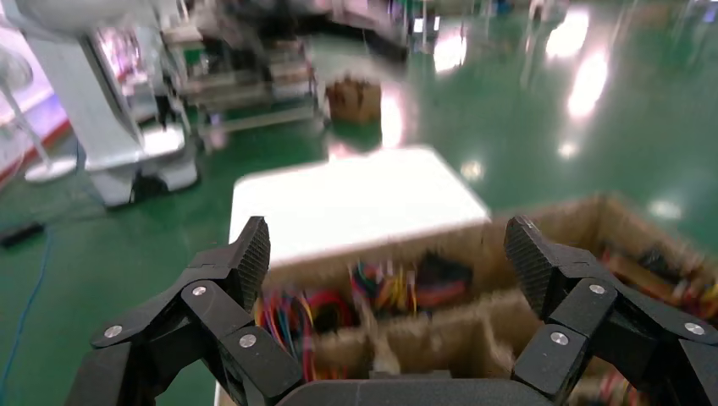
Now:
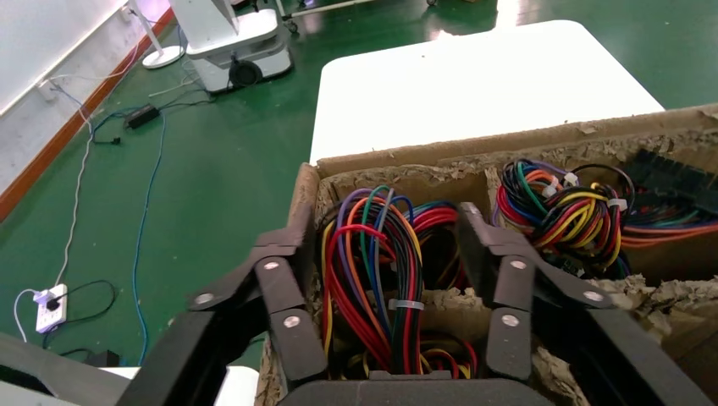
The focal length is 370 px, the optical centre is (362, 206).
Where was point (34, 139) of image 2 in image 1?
out of view
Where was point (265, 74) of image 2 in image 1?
[171, 188]
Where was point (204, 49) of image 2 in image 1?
[105, 165]
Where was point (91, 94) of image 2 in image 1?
out of view
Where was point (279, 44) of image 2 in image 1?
[186, 159]
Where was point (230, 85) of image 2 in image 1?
[132, 198]
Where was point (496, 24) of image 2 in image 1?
[382, 142]
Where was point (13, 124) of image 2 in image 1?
out of view
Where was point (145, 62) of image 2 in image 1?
[28, 176]
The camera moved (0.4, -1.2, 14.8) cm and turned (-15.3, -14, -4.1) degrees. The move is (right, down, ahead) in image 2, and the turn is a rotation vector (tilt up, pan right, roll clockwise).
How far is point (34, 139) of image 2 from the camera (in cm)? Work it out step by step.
Same point in image 1: out of view, so can't triangulate
Estimated depth ≈ 226.2 cm
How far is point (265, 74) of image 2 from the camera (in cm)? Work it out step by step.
Same point in image 1: (171, 188)
Lens distortion: small
With the camera's turn undone = (171, 188) rotated by (15.3, 14, 4.1) degrees = (273, 81)
Shift in x = 273 - 265 = 8 px, too small to triangulate
Estimated depth ≈ 236.1 cm
